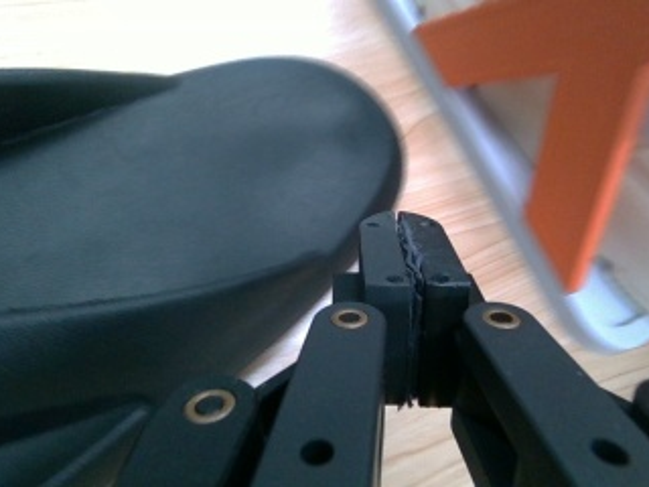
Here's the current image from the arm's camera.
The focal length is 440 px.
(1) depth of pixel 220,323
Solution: 4.8 inches.
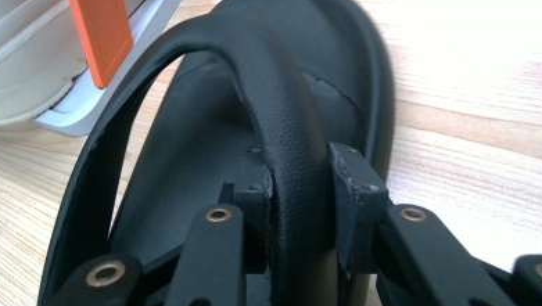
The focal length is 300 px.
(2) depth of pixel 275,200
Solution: 3.1 inches.
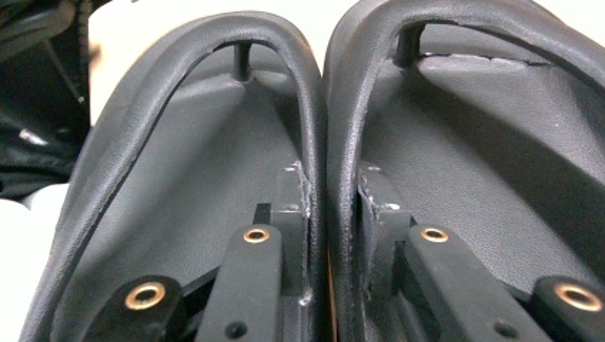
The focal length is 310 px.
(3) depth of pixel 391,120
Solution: 6.4 inches.
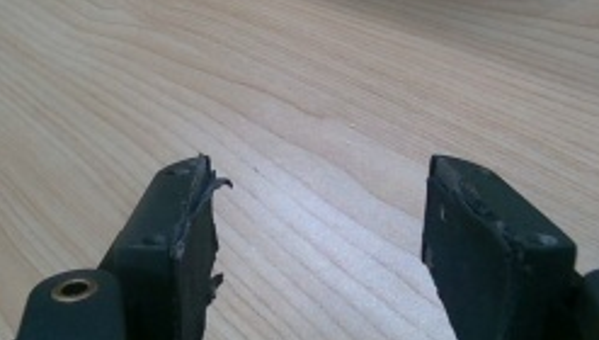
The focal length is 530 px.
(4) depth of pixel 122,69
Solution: 10.3 inches.
